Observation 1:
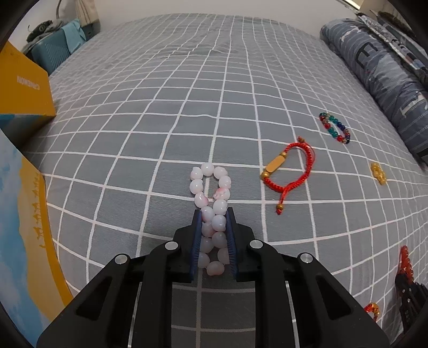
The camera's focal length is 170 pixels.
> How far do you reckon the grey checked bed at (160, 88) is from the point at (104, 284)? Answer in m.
0.27
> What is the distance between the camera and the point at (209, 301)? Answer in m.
0.09
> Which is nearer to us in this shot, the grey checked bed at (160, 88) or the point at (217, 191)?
point at (217, 191)
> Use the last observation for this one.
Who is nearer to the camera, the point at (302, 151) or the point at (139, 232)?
point at (139, 232)
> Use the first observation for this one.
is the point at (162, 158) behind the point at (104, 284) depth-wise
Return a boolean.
true
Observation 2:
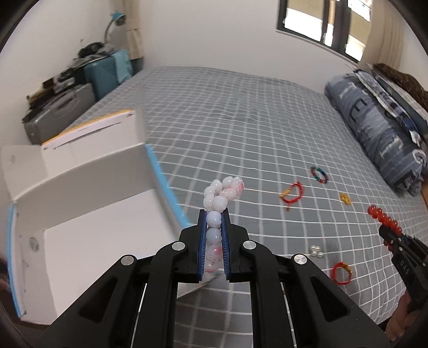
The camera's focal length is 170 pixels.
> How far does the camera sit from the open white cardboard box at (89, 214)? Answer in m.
0.27
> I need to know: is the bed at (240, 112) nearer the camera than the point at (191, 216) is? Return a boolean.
false
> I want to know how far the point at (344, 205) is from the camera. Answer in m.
0.34
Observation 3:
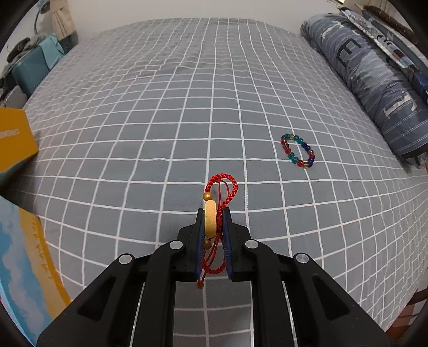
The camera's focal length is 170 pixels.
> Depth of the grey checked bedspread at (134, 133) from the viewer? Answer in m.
0.24
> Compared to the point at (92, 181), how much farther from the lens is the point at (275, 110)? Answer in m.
0.11
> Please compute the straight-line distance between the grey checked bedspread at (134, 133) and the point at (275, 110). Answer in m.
0.26
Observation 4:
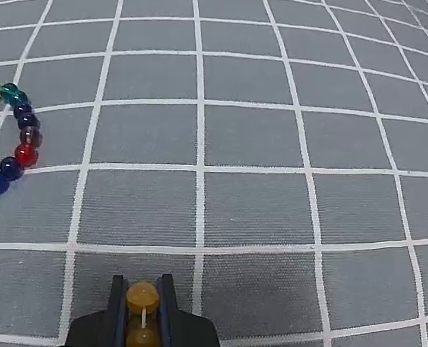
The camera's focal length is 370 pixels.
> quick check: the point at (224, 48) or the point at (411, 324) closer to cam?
point at (411, 324)
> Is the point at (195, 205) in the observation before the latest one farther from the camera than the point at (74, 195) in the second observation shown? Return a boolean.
false
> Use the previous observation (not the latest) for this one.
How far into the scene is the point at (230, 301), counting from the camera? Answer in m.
0.13
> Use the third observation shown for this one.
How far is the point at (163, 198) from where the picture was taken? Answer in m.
0.19
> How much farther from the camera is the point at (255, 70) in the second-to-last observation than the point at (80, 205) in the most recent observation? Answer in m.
0.25
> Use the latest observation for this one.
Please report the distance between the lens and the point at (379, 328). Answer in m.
0.13
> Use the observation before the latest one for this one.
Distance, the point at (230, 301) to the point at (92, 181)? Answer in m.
0.23
